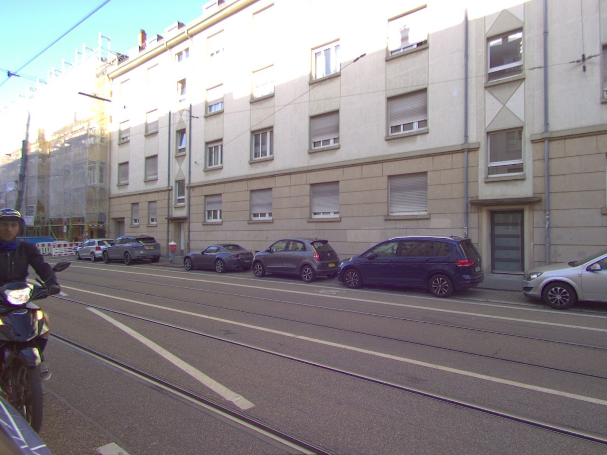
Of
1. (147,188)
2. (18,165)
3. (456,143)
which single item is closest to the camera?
(456,143)

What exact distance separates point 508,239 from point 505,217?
79 cm

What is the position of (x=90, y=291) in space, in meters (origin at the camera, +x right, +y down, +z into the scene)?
(-5.86, 1.71, 10.52)

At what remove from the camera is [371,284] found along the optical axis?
37.8ft

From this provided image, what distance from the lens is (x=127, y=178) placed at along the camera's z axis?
2964 cm

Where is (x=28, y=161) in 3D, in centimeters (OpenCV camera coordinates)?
(-2800, -651, 3884)

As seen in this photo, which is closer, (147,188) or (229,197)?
(229,197)

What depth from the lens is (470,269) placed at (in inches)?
390

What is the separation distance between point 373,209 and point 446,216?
307 centimetres

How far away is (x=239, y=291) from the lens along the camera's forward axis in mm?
10713

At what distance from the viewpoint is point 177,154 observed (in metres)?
25.7

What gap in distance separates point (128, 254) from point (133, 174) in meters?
9.99

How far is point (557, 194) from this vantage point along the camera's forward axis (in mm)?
11893

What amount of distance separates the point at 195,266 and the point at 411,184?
10.2m

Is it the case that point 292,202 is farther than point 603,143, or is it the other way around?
point 292,202

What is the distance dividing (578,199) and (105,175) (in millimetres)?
31709

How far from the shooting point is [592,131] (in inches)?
446

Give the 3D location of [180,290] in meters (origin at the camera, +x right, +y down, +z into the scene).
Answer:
(-3.50, 1.74, 10.86)

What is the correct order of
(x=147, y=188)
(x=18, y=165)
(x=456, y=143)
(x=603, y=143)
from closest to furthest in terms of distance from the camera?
(x=603, y=143), (x=456, y=143), (x=147, y=188), (x=18, y=165)

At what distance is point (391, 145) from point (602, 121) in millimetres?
6850

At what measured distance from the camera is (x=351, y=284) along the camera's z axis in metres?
11.9

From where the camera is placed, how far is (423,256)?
10.6m

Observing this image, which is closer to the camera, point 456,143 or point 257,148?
point 456,143
